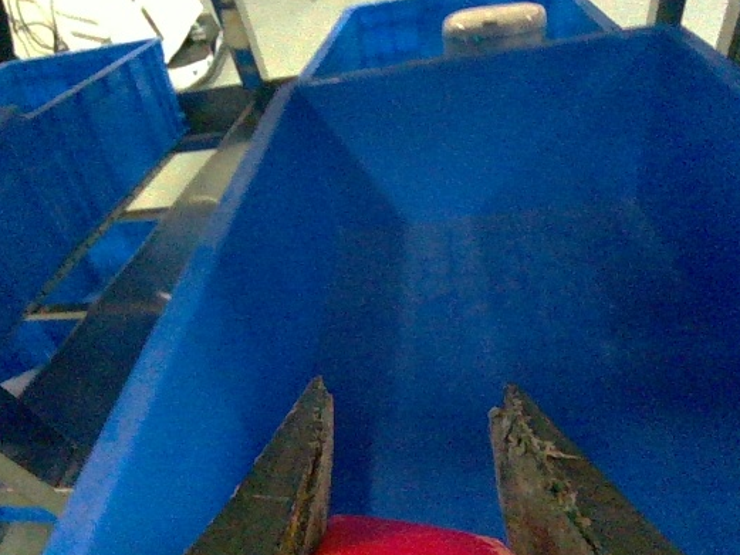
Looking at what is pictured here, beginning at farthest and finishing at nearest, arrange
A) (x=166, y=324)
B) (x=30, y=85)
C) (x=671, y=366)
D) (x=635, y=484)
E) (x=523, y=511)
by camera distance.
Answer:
(x=30, y=85) > (x=671, y=366) > (x=635, y=484) > (x=166, y=324) > (x=523, y=511)

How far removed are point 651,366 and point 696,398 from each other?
1.46 inches

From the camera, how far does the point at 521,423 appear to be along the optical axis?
8.4cm

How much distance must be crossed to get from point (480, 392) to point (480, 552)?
0.357 metres

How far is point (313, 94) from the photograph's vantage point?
52.9 centimetres

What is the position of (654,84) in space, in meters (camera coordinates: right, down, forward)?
(0.256, -0.175, 0.513)

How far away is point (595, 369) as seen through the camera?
428 mm

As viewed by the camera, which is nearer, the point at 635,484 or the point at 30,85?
the point at 635,484

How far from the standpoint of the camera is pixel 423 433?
409mm

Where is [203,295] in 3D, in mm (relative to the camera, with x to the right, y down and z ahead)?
(-87, 10, 295)

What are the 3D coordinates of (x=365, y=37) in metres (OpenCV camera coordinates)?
(-0.008, -0.377, 0.885)

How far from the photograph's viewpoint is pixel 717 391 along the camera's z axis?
0.393 metres

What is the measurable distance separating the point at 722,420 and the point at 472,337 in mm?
182

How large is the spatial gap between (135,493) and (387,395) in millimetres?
246

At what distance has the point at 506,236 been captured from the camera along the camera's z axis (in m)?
0.568

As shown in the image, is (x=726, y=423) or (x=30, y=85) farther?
(x=30, y=85)

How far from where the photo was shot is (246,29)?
90.1cm

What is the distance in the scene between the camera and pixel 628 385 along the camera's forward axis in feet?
1.350

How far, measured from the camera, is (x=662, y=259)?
1.672 feet

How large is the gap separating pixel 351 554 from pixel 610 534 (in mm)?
33

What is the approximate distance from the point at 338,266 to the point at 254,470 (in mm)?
496

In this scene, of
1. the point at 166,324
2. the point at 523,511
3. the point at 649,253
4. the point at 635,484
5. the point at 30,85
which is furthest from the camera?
the point at 30,85

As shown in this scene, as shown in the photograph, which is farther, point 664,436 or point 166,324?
point 664,436
